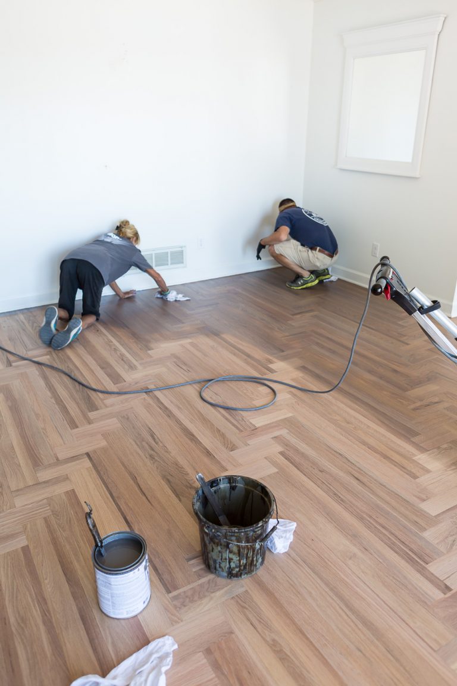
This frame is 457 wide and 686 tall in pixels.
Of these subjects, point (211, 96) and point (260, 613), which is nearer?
point (260, 613)

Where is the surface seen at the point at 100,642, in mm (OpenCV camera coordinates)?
(-378, 887, 1518)

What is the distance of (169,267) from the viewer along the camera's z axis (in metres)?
4.77

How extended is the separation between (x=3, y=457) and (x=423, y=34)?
159 inches

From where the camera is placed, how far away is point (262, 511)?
1.79 m

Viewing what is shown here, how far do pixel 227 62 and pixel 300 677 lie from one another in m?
4.54

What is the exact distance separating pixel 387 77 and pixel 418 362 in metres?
2.50

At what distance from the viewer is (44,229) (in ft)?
13.3

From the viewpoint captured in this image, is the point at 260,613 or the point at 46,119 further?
the point at 46,119

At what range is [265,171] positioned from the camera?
16.5ft

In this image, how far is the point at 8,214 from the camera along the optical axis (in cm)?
389

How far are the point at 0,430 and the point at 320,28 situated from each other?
4467mm

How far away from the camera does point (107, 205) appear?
427 centimetres

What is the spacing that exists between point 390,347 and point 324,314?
74 centimetres

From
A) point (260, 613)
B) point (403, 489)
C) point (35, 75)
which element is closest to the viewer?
point (260, 613)

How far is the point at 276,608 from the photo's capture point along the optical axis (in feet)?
5.33

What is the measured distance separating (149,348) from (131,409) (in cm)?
82

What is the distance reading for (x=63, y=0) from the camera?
365cm

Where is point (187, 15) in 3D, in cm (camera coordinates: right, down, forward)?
(-33, -265, 415)

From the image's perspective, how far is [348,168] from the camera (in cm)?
473

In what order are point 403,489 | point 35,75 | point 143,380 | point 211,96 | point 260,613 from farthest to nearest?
point 211,96 → point 35,75 → point 143,380 → point 403,489 → point 260,613

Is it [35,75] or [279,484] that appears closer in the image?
[279,484]

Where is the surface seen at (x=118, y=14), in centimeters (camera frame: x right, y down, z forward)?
(-83, -247, 386)
